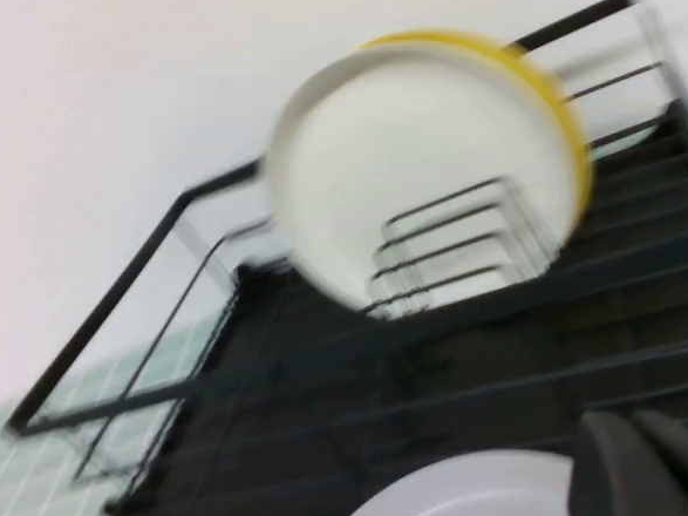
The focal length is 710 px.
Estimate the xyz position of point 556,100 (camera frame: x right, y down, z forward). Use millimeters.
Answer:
(121, -90, 408)

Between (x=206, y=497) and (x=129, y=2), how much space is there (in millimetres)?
386

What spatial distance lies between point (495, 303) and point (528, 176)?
180 millimetres

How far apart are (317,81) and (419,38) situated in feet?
0.227

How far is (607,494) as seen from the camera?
92 mm

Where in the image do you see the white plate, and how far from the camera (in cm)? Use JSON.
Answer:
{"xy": [422, 164], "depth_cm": 46.1}

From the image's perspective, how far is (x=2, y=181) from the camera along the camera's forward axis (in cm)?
69.5

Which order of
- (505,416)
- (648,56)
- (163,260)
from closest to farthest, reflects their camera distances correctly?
(505,416)
(648,56)
(163,260)

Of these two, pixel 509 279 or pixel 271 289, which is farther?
pixel 271 289

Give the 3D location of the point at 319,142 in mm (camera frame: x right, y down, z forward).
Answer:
(-17, -78, 479)

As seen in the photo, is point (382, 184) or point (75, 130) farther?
point (75, 130)

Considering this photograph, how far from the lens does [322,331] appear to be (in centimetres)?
54.3

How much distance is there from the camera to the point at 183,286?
738mm

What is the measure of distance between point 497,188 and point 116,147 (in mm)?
370

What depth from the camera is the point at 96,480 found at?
0.561 metres

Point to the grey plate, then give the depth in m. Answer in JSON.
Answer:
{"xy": [475, 496], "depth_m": 0.347}

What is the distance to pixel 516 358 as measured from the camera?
0.418 m

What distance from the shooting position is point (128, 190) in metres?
0.674

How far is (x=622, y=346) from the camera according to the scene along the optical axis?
1.264 feet
